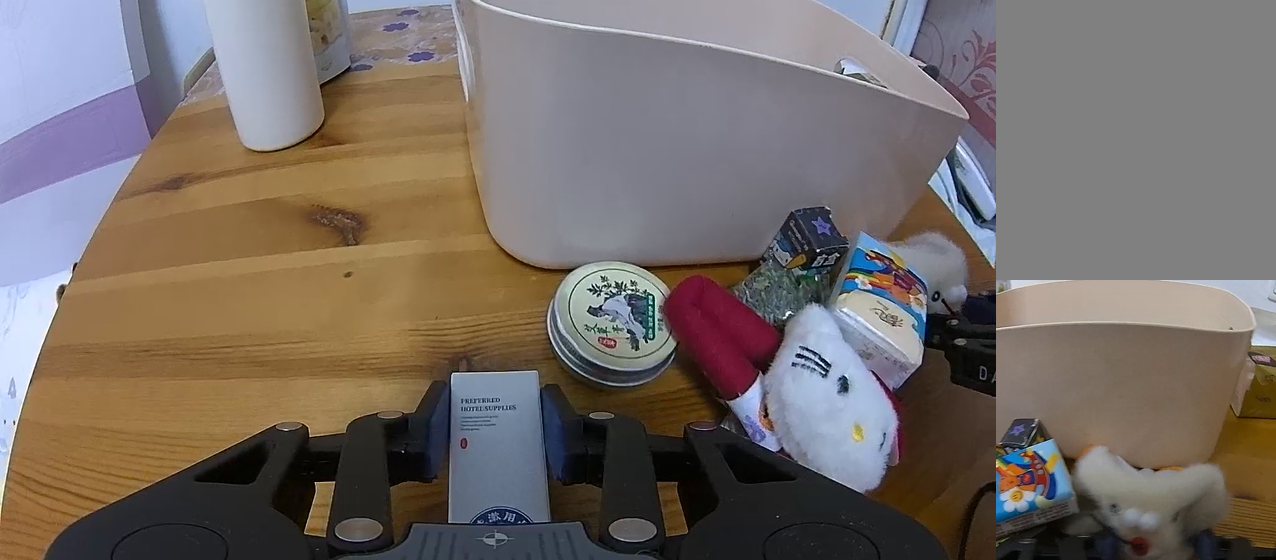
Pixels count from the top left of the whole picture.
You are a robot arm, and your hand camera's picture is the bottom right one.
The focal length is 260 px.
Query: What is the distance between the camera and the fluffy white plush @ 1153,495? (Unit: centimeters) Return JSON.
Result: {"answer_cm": 11.4}
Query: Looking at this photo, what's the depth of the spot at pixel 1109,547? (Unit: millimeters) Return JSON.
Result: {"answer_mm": 90}
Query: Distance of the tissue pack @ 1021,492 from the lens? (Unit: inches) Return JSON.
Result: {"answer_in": 4.7}
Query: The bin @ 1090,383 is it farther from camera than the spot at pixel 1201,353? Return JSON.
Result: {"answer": true}
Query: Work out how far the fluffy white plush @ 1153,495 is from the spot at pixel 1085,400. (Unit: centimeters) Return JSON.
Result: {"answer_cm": 7.3}
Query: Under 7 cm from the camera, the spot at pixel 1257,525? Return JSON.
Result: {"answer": false}
